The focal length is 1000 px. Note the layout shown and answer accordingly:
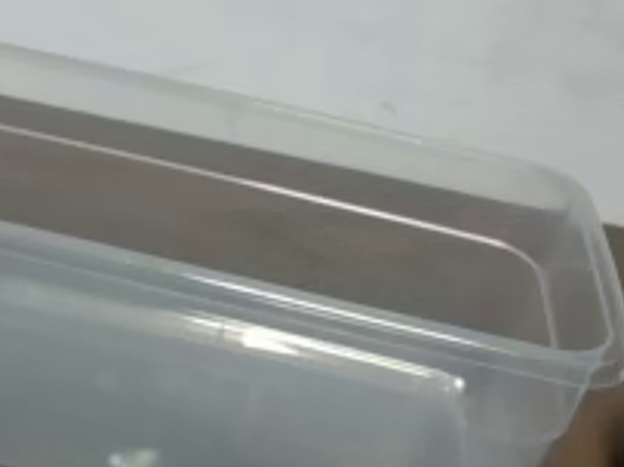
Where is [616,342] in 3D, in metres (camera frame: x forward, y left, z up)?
(0.286, -0.084, -0.031)

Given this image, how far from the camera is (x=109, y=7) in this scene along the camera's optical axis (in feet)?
1.932

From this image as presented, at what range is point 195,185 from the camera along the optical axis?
39.9 centimetres

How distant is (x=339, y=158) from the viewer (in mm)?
383

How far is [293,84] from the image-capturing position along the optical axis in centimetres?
60.4

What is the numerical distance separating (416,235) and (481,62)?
23.0 centimetres

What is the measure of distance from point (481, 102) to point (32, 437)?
0.371 meters

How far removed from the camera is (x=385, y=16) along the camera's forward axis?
58.4 centimetres

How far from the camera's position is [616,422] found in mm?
444

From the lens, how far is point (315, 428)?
30.7cm

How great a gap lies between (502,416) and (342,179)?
0.125 meters

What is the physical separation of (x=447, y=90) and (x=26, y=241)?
0.371m

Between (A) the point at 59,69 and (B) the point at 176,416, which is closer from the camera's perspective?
(B) the point at 176,416

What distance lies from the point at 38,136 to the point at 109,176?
3.2 cm

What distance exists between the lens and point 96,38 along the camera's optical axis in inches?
23.48

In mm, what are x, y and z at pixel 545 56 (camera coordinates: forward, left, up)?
(591, -131, 100)

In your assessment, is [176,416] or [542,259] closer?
[176,416]

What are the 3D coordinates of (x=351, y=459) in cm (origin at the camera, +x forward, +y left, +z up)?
(31.3, -1.2, -7.1)

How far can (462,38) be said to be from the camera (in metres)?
0.588

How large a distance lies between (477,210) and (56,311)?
0.543 ft
